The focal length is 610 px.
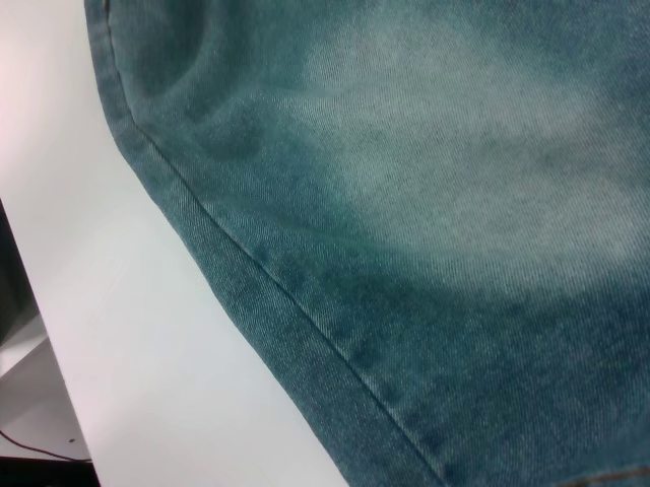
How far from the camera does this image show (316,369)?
0.832ft

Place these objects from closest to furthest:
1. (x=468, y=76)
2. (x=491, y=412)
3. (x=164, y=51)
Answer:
(x=491, y=412)
(x=468, y=76)
(x=164, y=51)

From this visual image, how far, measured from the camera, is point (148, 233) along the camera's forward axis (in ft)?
1.101

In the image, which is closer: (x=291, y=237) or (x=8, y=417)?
(x=291, y=237)

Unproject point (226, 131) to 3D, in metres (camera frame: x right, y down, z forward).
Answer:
(-0.058, -0.063, 0.339)

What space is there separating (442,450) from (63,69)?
14.60 inches

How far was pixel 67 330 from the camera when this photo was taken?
13.45 inches

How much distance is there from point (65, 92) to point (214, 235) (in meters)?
0.199

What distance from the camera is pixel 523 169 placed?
250 millimetres

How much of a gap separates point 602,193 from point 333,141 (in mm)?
127

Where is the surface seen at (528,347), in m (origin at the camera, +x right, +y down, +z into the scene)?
(0.069, 0.036, 0.218)

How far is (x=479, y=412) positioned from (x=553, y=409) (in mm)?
24

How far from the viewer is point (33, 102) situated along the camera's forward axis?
441mm

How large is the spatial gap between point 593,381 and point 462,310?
0.052 meters

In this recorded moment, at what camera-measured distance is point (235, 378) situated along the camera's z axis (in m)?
0.275

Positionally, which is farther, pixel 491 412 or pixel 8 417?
pixel 8 417

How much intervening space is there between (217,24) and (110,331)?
0.189m

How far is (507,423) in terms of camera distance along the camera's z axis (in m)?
0.212

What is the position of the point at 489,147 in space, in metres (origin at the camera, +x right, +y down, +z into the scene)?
(0.067, -0.041, 0.262)

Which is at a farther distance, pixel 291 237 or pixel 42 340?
pixel 42 340

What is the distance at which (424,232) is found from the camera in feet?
0.847

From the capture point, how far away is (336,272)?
26.5 cm

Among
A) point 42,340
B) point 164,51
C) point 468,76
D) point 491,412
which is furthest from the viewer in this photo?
point 42,340
